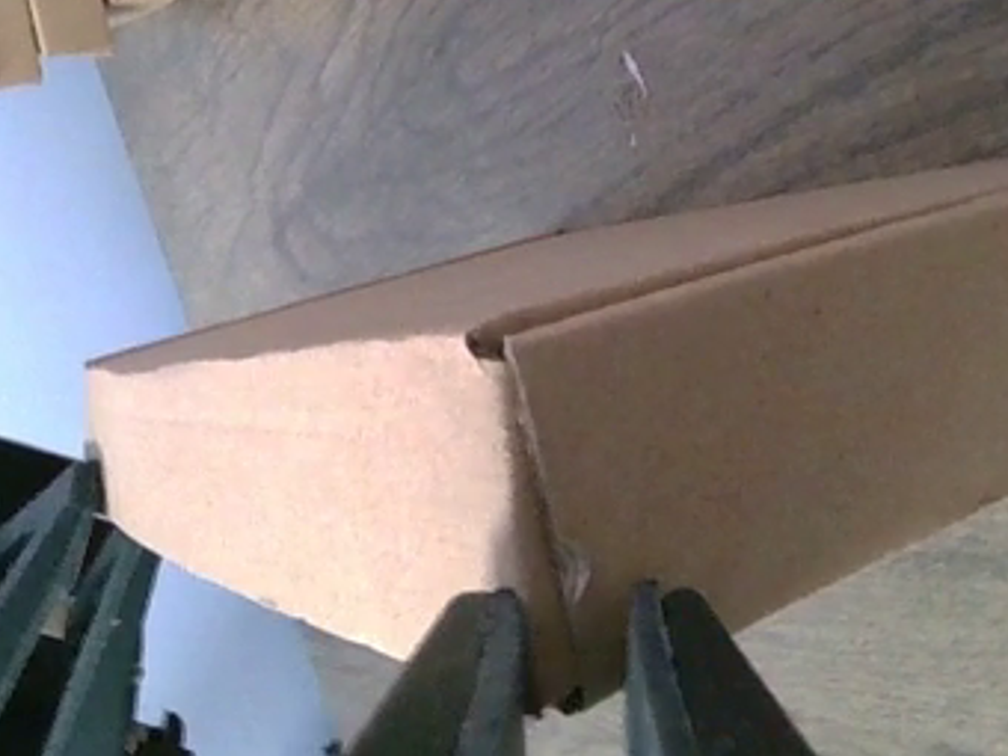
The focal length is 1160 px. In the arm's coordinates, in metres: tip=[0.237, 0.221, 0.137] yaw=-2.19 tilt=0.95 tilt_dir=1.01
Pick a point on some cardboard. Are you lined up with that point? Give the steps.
Cardboard: at (736, 401)
Where the gripper would land if lowered straight down: (800, 532)
Gap right in the picture: about -0.005 m
Gap up in the picture: about 0.014 m
Picture right, in the arm's axes = (cos(yaw), sin(yaw)) = (cos(-2.19), sin(-2.19)) = (-0.580, -0.814)
Picture up, in the arm's axes = (-sin(yaw), cos(yaw)) = (0.814, -0.580)
Move = gap right * picture right + gap up * picture up = -0.005 * (-0.580, -0.814) + 0.014 * (0.814, -0.580) = (0.014, -0.004) m
Target = tip + move = (0.237, 0.221) + (0.014, -0.004) = (0.251, 0.217) m
Length of the move = sqrt(0.014^2 + (-0.004)^2) = 0.015 m
Lined up (within 0.02 m)? 0.015 < 0.02, so yes
